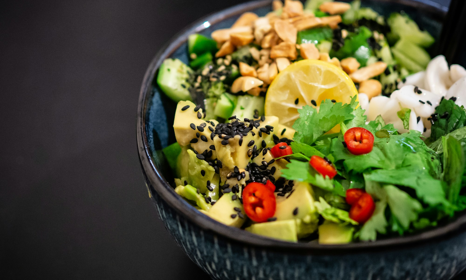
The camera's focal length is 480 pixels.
<question>Give me the range from the camera to the sliced red chili near (258, 202).
a) 10.1 centimeters
b) 14.7 centimeters
c) 6.9 centimeters
d) 21.4 centimeters</question>
<answer>d</answer>
<question>Say the depth of the cilantro leaf near (319, 120).
a) 16.2 centimeters
b) 7.5 centimeters
c) 11.0 centimeters
d) 23.7 centimeters</question>
<answer>d</answer>
<question>Compute the depth of the lemon slice near (306, 88) in camera coordinates.
a) 26.8 centimeters
b) 48.5 centimeters</question>
<answer>a</answer>
